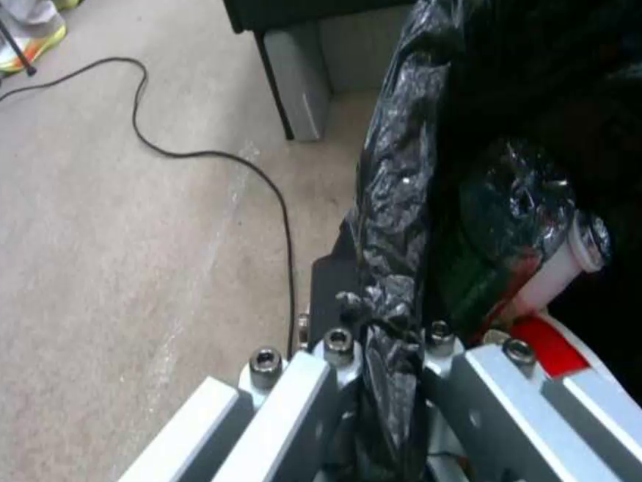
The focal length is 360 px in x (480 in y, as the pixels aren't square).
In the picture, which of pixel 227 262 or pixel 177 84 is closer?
pixel 227 262

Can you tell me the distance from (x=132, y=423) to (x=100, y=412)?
61 mm

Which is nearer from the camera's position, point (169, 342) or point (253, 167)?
point (169, 342)

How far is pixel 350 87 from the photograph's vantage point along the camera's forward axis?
28.29 inches

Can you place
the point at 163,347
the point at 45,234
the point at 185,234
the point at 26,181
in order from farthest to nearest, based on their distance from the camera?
the point at 26,181 → the point at 45,234 → the point at 185,234 → the point at 163,347

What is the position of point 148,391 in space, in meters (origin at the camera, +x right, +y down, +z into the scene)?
(-0.242, 0.158, 0.491)

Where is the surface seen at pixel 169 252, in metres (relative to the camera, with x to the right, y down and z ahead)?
(-0.266, 0.015, 0.620)

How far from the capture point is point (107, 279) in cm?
62.2

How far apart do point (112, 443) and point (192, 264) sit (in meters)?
0.224

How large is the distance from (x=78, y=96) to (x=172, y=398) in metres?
0.888

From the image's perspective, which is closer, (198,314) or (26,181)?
(198,314)

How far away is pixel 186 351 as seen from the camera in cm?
50.8

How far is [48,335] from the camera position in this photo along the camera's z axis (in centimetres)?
58.8

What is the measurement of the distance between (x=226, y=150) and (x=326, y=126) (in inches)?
8.20

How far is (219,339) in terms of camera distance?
506 millimetres

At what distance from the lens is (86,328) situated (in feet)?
1.890

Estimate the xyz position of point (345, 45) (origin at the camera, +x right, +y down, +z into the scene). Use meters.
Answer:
(0.046, -0.268, 0.662)

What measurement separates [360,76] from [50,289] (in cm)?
65.4

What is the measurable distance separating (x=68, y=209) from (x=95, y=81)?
17.16 inches

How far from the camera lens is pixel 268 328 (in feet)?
1.630

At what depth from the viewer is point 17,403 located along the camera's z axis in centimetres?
53.1

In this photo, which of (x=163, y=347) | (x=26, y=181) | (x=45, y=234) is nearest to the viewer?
(x=163, y=347)

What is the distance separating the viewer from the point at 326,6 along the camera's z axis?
0.507 meters
